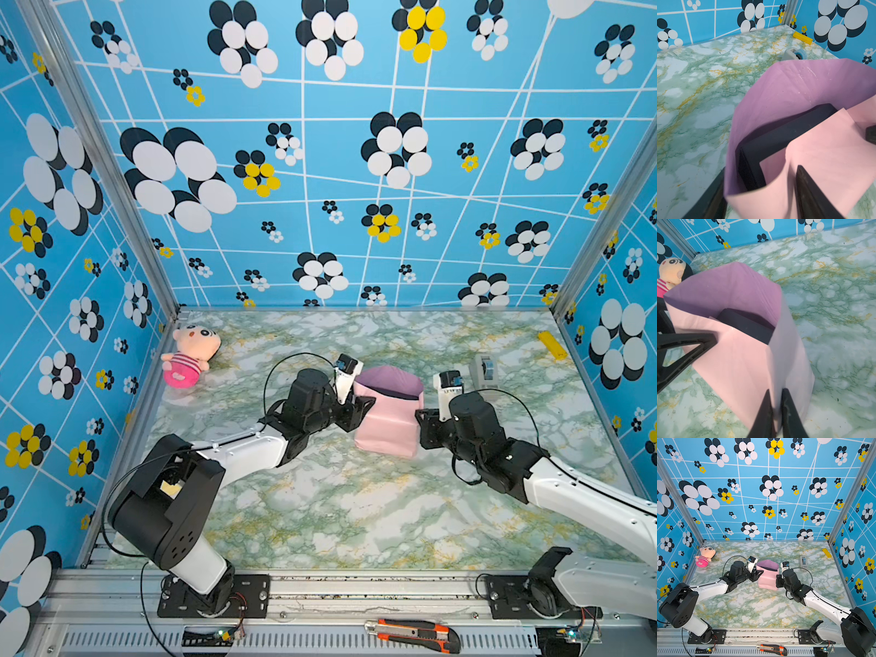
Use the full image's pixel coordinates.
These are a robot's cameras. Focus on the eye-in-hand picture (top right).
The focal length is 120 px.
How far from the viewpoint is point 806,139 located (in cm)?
11.8

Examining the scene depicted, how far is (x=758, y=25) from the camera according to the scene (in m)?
0.56

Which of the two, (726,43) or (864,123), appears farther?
(726,43)

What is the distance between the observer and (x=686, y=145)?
8.34 inches

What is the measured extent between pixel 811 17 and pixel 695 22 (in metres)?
0.53

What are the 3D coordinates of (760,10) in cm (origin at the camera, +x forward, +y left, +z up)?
(52.2, 2.6, 41.2)

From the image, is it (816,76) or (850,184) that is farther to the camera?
(816,76)

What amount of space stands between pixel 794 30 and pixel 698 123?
61.9 centimetres

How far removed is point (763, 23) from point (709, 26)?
11.08 inches

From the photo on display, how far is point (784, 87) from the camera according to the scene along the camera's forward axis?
0.13m

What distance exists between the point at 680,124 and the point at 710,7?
364 millimetres

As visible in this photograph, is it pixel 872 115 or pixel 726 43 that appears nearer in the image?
pixel 872 115

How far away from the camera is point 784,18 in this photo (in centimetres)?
65.7

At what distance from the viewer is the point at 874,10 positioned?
0.45 meters

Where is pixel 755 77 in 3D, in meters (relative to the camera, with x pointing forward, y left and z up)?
(0.347, 0.033, 0.087)

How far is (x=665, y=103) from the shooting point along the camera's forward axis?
24.2cm

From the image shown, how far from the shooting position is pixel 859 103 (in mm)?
129
